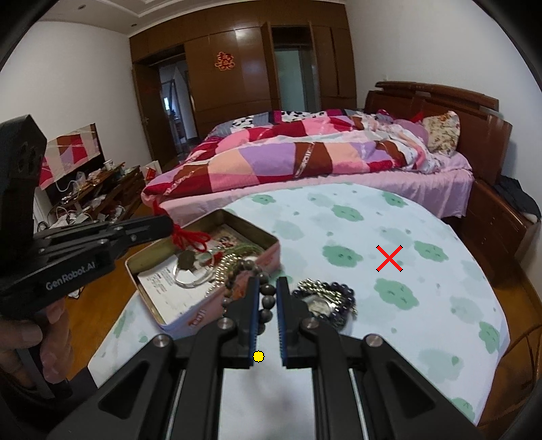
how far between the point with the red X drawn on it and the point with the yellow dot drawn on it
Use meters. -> The 3D distance between the point with the red X drawn on it and the point with the yellow dot drawn on it comes to 0.242 metres.
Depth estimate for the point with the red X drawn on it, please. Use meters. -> The distance between the camera and the point with the red X drawn on it comes out to 0.286 metres.
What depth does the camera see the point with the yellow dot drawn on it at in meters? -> The estimated depth of the point with the yellow dot drawn on it from the camera is 0.202 metres.
